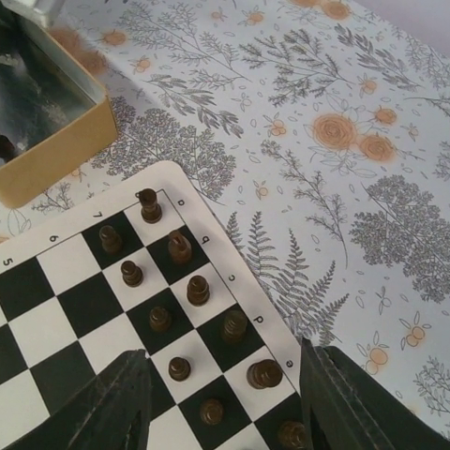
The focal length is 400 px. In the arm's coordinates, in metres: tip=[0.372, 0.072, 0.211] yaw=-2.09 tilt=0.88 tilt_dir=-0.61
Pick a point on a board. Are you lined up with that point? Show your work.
Board: pixel (28, 251)
Spot straight below the gripper: (207, 399)
Error right in the image: about -0.139 m
Error up in the image: about 0.102 m
Image right, in the arm's axes = (cos(yaw), sin(yaw)) = (cos(-2.09), sin(-2.09)) = (-0.496, -0.868)
Image up, in the arm's axes = (-sin(yaw), cos(yaw)) = (0.868, -0.496)
Move = error right * image right + error up * image up = -0.139 * (-0.496, -0.868) + 0.102 * (0.868, -0.496) = (0.157, 0.070) m
New position = tip + move = (0.372, 0.072) + (0.157, 0.070) = (0.529, 0.142) m
Distance to move = sqrt(0.157^2 + 0.070^2) = 0.172 m
Lined up (within 0.02 m)? 0.172 >= 0.02, so no
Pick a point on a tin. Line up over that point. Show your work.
Tin: pixel (52, 163)
Spot straight below the gripper: (207, 399)
Error right in the image: about -0.126 m
Error up in the image: about 0.169 m
Image right, in the arm's axes = (cos(yaw), sin(yaw)) = (cos(-2.09), sin(-2.09)) = (-0.496, -0.868)
Image up, in the arm's axes = (-sin(yaw), cos(yaw)) = (0.868, -0.496)
Move = error right * image right + error up * image up = -0.126 * (-0.496, -0.868) + 0.169 * (0.868, -0.496) = (0.209, 0.026) m
New position = tip + move = (0.372, 0.072) + (0.209, 0.026) = (0.581, 0.098) m
Distance to move = sqrt(0.209^2 + 0.026^2) = 0.211 m
Lined up to begin with (within 0.02 m)? 0.211 >= 0.02, so no
